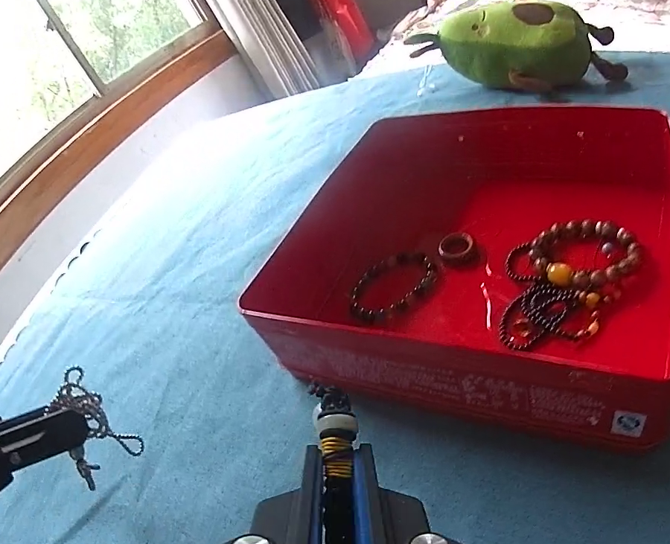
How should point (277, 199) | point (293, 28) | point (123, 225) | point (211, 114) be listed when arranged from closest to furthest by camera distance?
point (277, 199) < point (123, 225) < point (211, 114) < point (293, 28)

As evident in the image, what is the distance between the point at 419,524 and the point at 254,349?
275mm

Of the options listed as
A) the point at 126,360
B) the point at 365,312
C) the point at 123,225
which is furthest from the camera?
the point at 123,225

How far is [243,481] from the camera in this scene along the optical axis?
0.26 meters

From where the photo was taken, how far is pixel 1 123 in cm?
122.2

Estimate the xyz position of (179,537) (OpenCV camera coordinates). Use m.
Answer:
(-0.102, 0.167, 0.246)

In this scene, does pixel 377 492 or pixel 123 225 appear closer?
pixel 377 492

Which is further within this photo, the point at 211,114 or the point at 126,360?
the point at 211,114

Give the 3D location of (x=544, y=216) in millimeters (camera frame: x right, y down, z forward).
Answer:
(157, -46, 320)

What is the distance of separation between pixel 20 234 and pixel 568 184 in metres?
1.49

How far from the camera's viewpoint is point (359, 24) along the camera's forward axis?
6.981 ft

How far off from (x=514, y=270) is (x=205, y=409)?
0.24m

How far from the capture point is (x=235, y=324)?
37.6cm

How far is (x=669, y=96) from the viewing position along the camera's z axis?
1.209ft

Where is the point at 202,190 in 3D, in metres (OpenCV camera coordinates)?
(-0.192, -0.124, 0.649)

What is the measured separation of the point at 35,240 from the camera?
126.3cm

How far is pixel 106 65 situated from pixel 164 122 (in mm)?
360

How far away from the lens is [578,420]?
0.18 metres

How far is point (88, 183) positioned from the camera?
1.42 m

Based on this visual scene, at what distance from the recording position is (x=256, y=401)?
305 mm

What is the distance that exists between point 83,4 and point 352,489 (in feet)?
6.58

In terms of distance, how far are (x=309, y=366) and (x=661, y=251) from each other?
0.25m

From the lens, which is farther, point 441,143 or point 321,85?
point 321,85
